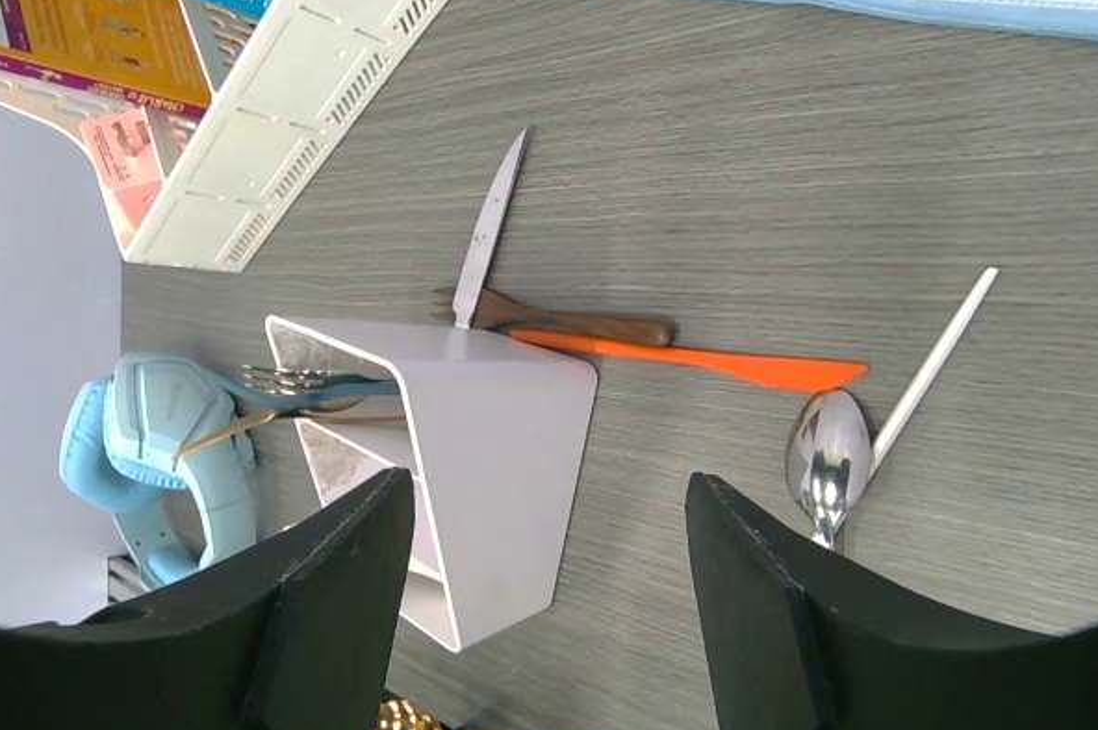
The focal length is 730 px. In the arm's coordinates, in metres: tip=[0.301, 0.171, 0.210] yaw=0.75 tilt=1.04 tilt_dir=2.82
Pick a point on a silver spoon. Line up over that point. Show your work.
Silver spoon: at (829, 451)
Going straight down, the gripper lands at: (843, 434)
Gap right in the picture ≈ -0.005 m
Gap up in the picture ≈ -0.007 m
Picture right, in the arm's axes = (cos(yaw), sin(yaw)) = (cos(0.75), sin(0.75)) = (0.732, 0.682)
Picture up, in the arm's axes = (-sin(yaw), cos(yaw)) = (-0.682, 0.732)
Move = gap right · picture right + gap up · picture up = -0.005 · (0.732, 0.682) + (-0.007) · (-0.682, 0.732) = (0.001, -0.009) m
New position = tip + move = (0.301, 0.171) + (0.001, -0.009) = (0.302, 0.162) m
Length of the move = √(0.001² + (-0.009)²) = 0.009 m
Already lined up (within 0.02 m)? 0.009 < 0.02, so yes
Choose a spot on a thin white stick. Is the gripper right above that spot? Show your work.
Thin white stick: at (950, 338)
Going straight down, the gripper lands at: (843, 434)
Gap right in the picture ≈ 0.040 m
Gap up in the picture ≈ 0.038 m
Picture right, in the arm's axes = (cos(yaw), sin(yaw)) = (cos(0.75), sin(0.75)) = (0.732, 0.682)
Picture up, in the arm's axes = (-sin(yaw), cos(yaw)) = (-0.682, 0.732)
Move = gap right · picture right + gap up · picture up = 0.040 · (0.732, 0.682) + 0.038 · (-0.682, 0.732) = (0.003, 0.055) m
New position = tip + move = (0.301, 0.171) + (0.003, 0.055) = (0.304, 0.226) m
Length of the move = √(0.003² + 0.055²) = 0.055 m
Lined up (within 0.02 m)? 0.055 ≥ 0.02, so no
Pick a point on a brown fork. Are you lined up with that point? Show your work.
Brown fork: at (496, 312)
Going straight down, the gripper lands at: (843, 434)
Gap right in the picture ≈ -0.192 m
Gap up in the picture ≈ 0.060 m
Picture right, in the arm's axes = (cos(yaw), sin(yaw)) = (cos(0.75), sin(0.75)) = (0.732, 0.682)
Picture up, in the arm's axes = (-sin(yaw), cos(yaw)) = (-0.682, 0.732)
Move = gap right · picture right + gap up · picture up = -0.192 · (0.732, 0.682) + 0.060 · (-0.682, 0.732) = (-0.181, -0.087) m
New position = tip + move = (0.301, 0.171) + (-0.181, -0.087) = (0.120, 0.084) m
Length of the move = √((-0.181)² + (-0.087)²) = 0.201 m
Lined up (within 0.02 m)? 0.201 ≥ 0.02, so no
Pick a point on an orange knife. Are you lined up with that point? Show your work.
Orange knife: at (776, 371)
Going straight down, the gripper lands at: (843, 434)
Gap right in the picture ≈ -0.029 m
Gap up in the picture ≈ 0.026 m
Picture right, in the arm's axes = (cos(yaw), sin(yaw)) = (cos(0.75), sin(0.75)) = (0.732, 0.682)
Picture up, in the arm's axes = (-sin(yaw), cos(yaw)) = (-0.682, 0.732)
Move = gap right · picture right + gap up · picture up = -0.029 · (0.732, 0.682) + 0.026 · (-0.682, 0.732) = (-0.039, -0.001) m
New position = tip + move = (0.301, 0.171) + (-0.039, -0.001) = (0.262, 0.170) m
Length of the move = √((-0.039)² + (-0.001)²) = 0.039 m
Lined up (within 0.02 m)? 0.039 ≥ 0.02, so no
